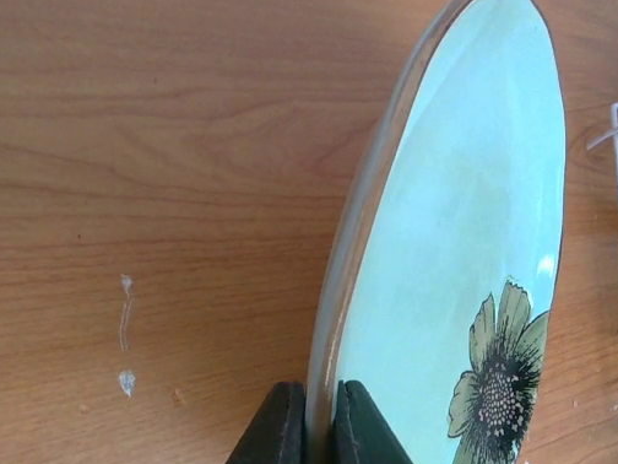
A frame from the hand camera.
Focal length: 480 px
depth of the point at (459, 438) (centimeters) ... 16.4
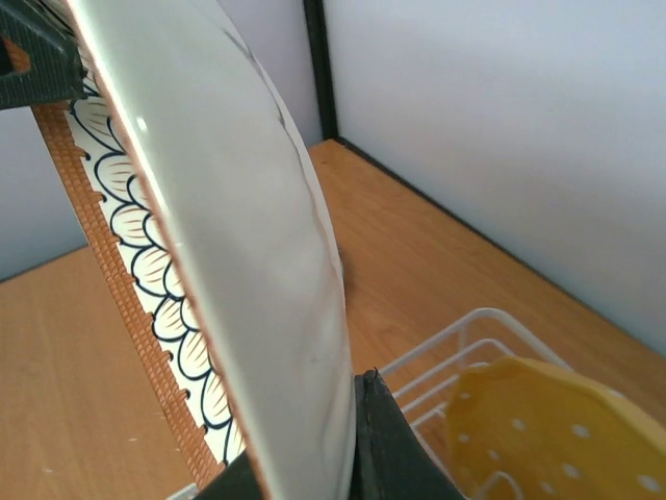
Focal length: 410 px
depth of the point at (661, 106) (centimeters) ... 32.6
